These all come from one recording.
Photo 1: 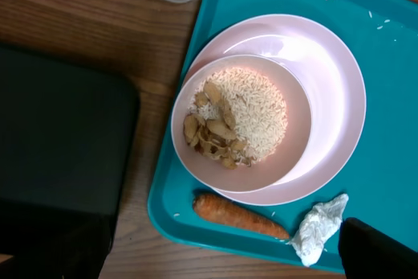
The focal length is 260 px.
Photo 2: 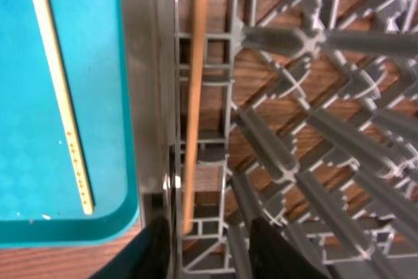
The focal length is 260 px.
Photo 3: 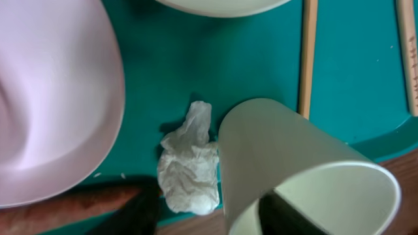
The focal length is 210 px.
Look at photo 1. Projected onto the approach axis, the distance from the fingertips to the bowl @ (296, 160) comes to 130 mm.
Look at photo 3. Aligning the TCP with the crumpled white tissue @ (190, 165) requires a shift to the left.
